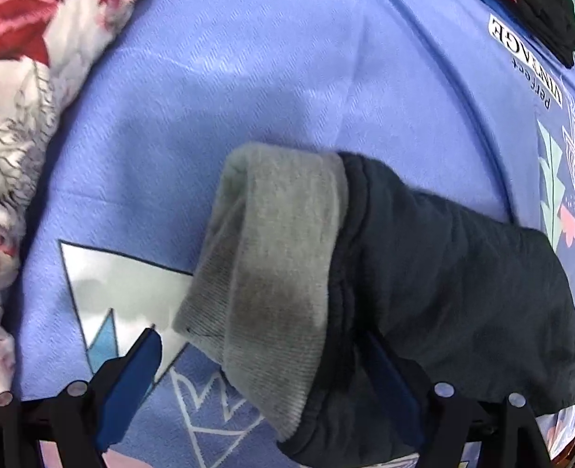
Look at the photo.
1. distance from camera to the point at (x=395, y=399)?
7.7 cm.
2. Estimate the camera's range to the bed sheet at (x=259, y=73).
It's roughly 14.0 cm from the lens.
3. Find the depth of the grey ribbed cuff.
The camera is 9.9 cm from the grey ribbed cuff.
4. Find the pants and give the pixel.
(x=446, y=293)
